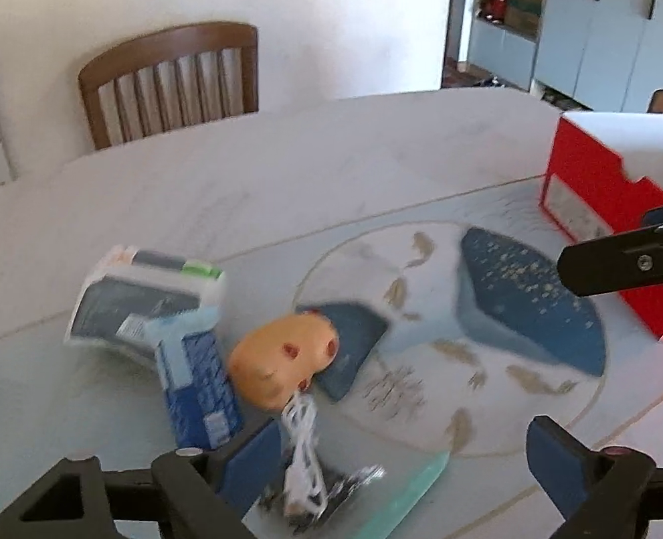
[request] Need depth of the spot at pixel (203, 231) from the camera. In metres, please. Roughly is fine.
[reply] 0.46 metres.
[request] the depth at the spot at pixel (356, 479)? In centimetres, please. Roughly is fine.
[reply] 27 centimetres.
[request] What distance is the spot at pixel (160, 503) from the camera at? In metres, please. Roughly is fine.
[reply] 0.09 metres.
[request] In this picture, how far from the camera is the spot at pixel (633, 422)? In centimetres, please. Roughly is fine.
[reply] 28 centimetres.
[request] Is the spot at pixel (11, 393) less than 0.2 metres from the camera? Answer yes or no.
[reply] No.
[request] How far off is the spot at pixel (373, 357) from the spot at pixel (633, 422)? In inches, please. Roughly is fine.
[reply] 7 inches.
